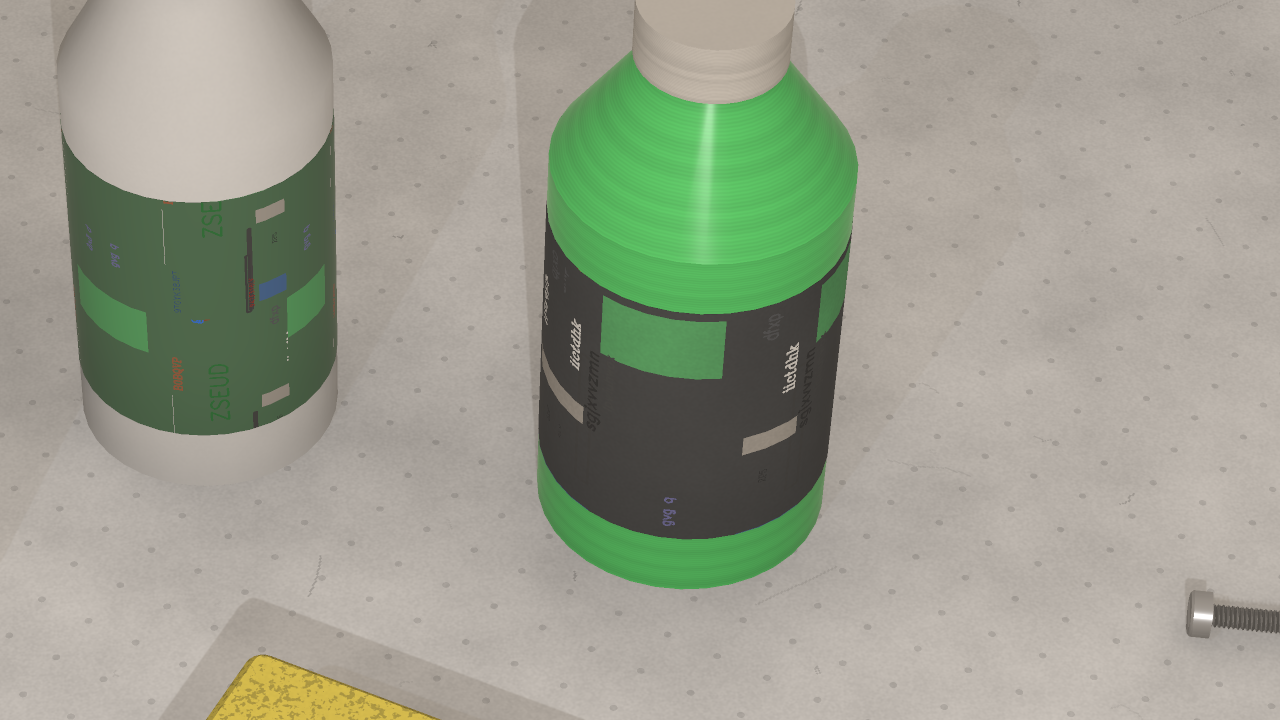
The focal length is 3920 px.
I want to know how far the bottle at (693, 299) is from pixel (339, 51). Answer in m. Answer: Approximately 0.201 metres.
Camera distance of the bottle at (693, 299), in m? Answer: Approximately 0.745 metres.
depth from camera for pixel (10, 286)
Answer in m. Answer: Approximately 0.857 metres.
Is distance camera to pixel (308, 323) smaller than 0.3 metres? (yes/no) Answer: No.
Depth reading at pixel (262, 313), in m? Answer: Approximately 0.787 metres.
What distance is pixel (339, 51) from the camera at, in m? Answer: Approximately 0.919 metres.
